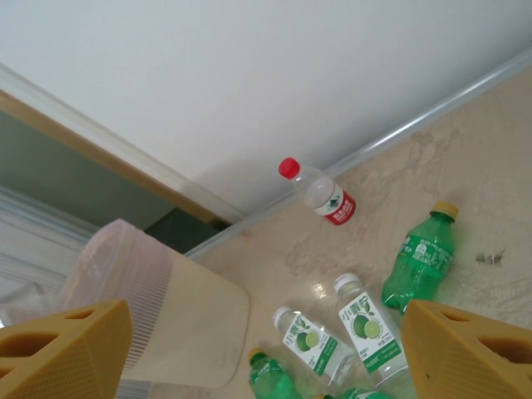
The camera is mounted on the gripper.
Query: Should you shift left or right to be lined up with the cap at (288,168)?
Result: right
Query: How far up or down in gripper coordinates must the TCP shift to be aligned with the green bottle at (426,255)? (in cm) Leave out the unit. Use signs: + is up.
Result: -17.4
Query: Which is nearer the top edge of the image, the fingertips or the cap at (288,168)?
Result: the cap at (288,168)
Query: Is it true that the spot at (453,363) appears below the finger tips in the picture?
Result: yes
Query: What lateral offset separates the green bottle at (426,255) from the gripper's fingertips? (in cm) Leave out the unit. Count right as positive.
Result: 19.7
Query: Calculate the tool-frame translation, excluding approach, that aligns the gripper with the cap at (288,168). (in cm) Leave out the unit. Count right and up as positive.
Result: 3.3, -11.5
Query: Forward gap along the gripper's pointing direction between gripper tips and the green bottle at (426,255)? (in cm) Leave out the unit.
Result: 26.2
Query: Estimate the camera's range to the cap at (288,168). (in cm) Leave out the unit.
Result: 50.7
